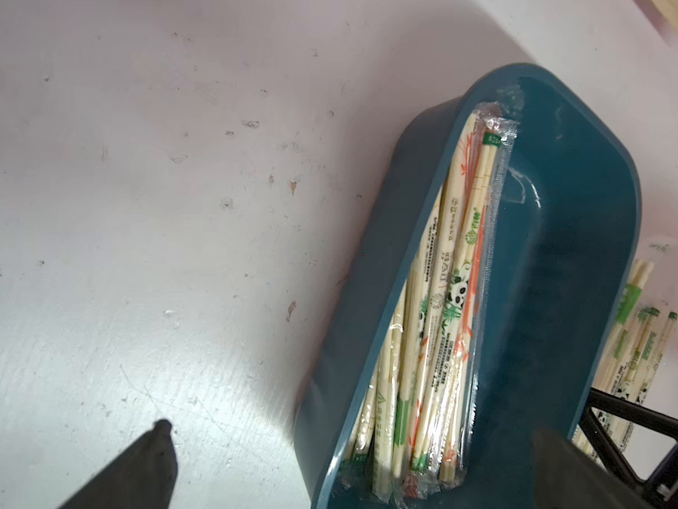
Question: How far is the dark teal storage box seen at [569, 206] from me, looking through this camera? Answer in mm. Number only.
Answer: 269

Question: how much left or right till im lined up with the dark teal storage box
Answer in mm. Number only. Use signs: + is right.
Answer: 158

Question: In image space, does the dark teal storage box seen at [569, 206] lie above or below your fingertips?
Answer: above

